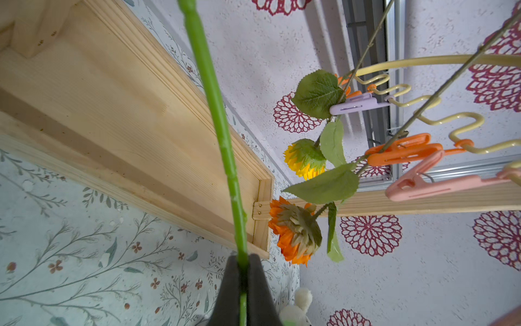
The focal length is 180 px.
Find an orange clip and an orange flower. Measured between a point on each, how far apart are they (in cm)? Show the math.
Orange clip: at (411, 148), depth ≈ 17.3 cm
Orange flower: at (292, 223), depth ≈ 23.6 cm
Difference across the image ≈ 13.2 cm
Depth difference = 23.6 - 17.3 = 6.3 cm
Distance = √(difference across the image² + depth difference²) = √(13.2² + 6.3²) = 14.6 cm
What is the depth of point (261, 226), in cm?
51.8
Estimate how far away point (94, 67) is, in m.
0.264
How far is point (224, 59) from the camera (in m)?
0.490
